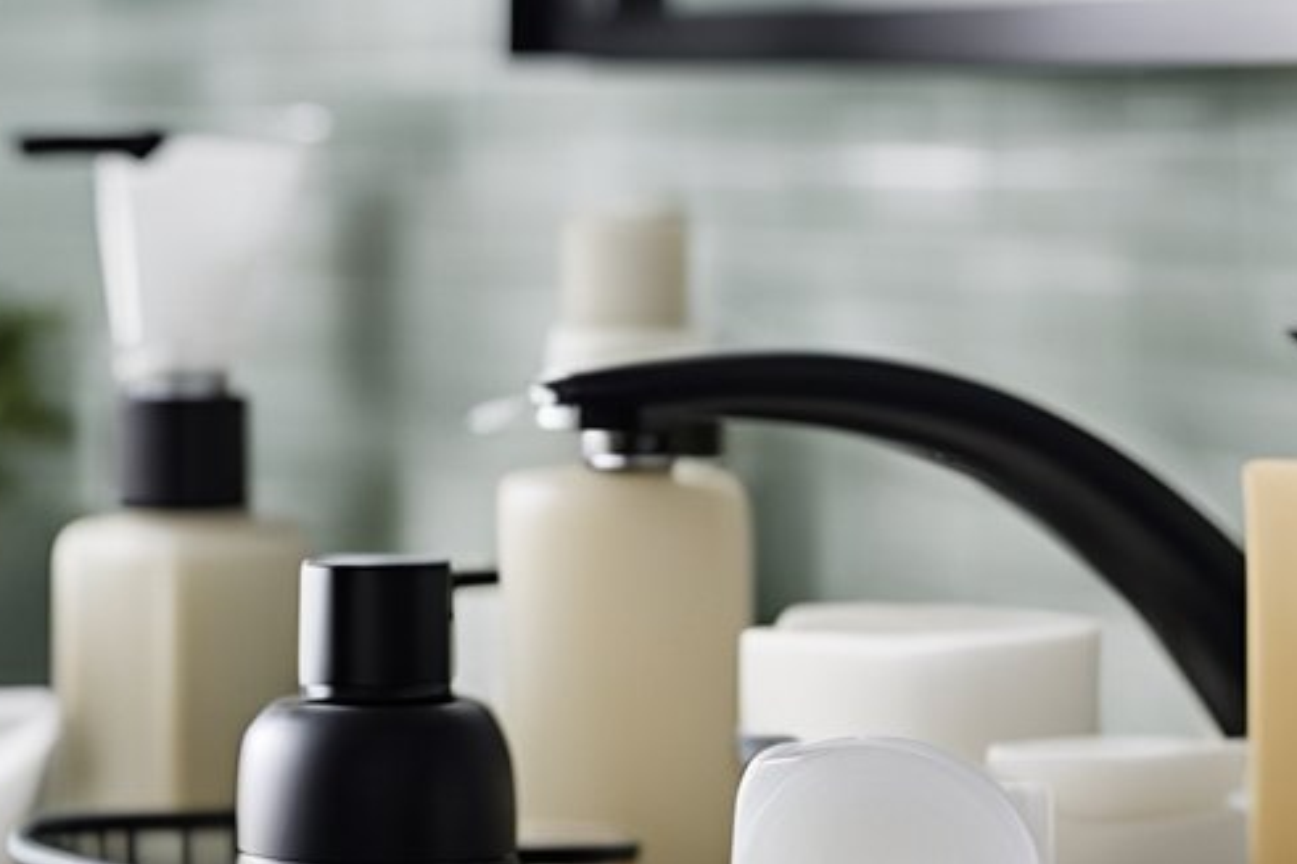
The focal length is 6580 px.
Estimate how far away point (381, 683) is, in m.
1.14
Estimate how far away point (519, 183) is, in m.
1.60
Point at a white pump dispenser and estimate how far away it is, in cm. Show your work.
Pixel: (175, 479)
Endpoints: (157, 807), (196, 138)
Apparent size = √((196 − 157)² + (807 − 138)²) = 670 px
True size ≈ 14.9 cm
Depth = focal length × true size / apparent size = 6580 × 14.9 / 670 = 146.3 cm
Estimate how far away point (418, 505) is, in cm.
166.0
